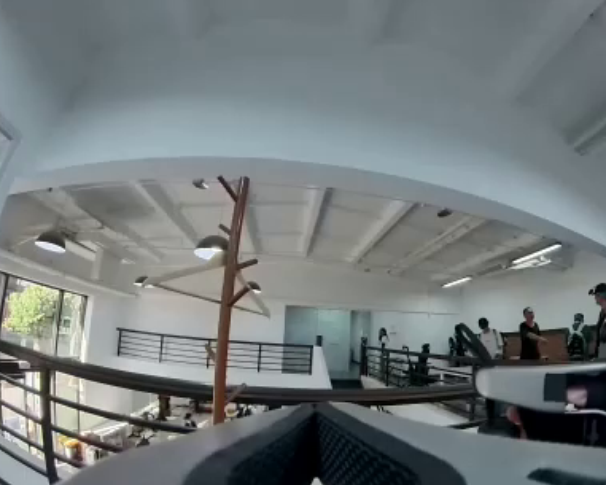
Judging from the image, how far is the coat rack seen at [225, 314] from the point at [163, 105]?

168cm

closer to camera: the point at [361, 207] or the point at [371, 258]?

the point at [361, 207]

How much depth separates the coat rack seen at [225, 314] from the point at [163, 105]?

89cm

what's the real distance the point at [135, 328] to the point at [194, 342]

194cm

